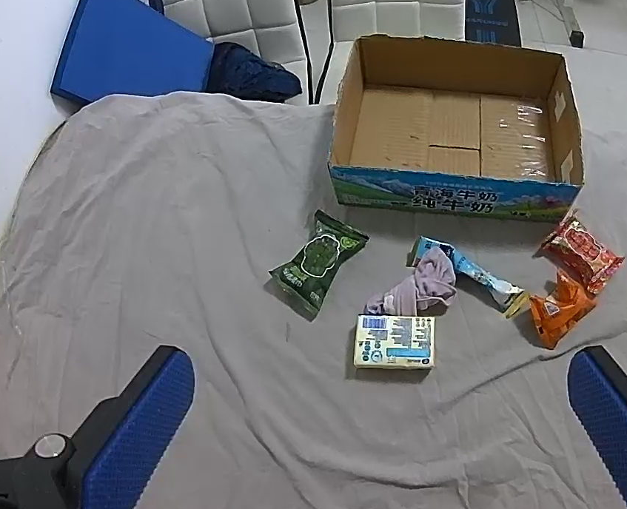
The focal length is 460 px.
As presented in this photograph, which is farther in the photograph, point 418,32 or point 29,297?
point 418,32

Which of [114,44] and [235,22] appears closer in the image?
[114,44]

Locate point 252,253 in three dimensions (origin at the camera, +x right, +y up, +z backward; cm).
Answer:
(-9.0, 0.1, -65.6)

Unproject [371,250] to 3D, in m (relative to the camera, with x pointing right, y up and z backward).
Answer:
(0.082, 0.005, -0.632)

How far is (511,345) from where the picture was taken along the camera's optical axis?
54.3cm

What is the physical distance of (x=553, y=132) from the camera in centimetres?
63.4

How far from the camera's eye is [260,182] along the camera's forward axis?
704 mm

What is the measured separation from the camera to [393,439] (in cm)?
52.3

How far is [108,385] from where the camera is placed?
1.940 feet

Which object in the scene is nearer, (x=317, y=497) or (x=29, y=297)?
(x=317, y=497)

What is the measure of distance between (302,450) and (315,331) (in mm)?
159

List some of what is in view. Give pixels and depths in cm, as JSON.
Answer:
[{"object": "red packet", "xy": [581, 251], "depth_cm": 55.6}, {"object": "green packet", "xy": [318, 264], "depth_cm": 60.7}, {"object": "crumpled pink cloth", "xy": [418, 290], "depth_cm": 56.4}, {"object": "light blue packet", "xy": [468, 274], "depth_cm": 58.2}, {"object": "cream tissue pack", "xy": [394, 342], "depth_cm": 53.9}, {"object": "orange packet", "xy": [559, 312], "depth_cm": 51.3}]

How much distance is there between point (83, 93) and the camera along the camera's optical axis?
0.817 m

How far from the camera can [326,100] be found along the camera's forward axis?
4.026ft

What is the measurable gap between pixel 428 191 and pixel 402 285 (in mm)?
131

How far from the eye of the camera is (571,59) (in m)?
1.616

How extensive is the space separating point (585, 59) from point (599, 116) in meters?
0.360

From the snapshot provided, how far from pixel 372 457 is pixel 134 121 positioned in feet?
2.275
